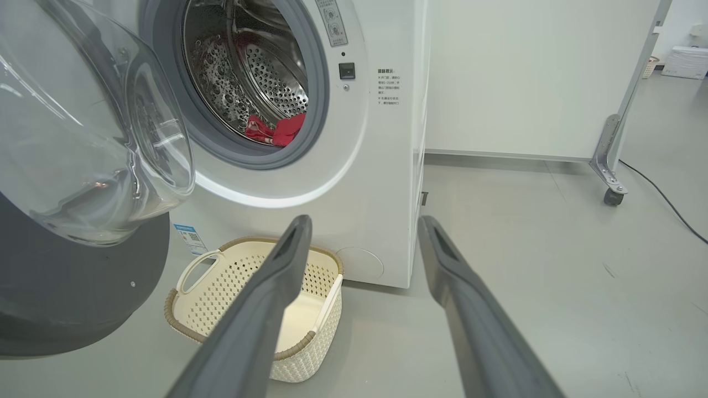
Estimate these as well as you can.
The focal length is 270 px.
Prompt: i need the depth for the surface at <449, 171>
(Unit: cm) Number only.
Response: 105.6

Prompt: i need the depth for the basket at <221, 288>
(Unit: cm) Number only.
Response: 56.9

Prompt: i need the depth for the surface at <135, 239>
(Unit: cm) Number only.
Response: 31.8

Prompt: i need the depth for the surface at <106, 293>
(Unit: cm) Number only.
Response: 27.0

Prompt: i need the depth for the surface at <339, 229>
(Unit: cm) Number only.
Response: 52.4

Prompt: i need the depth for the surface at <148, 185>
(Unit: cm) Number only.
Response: 28.8

